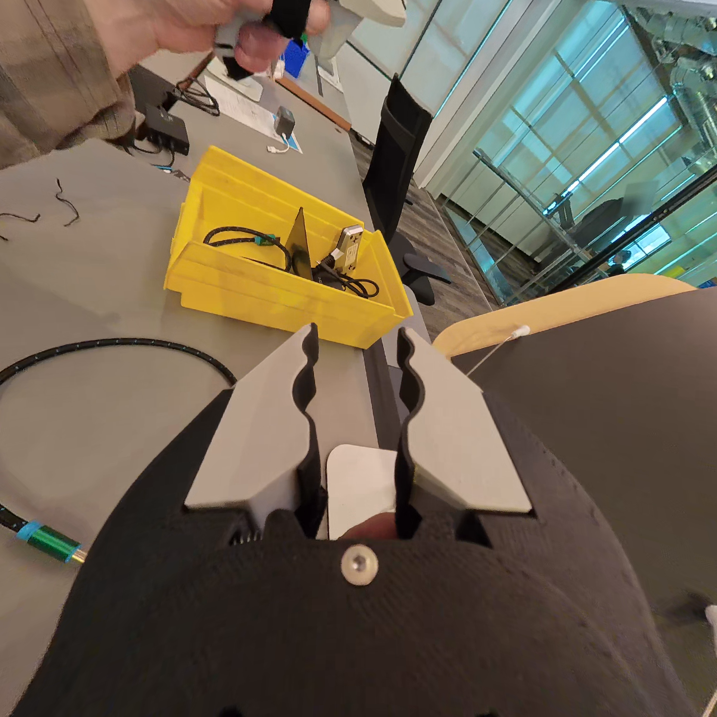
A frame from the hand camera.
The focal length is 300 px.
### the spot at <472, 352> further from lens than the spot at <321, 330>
no

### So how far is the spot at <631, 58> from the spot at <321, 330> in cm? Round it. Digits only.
622

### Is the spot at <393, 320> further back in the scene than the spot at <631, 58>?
no

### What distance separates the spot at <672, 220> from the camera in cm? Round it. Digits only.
384

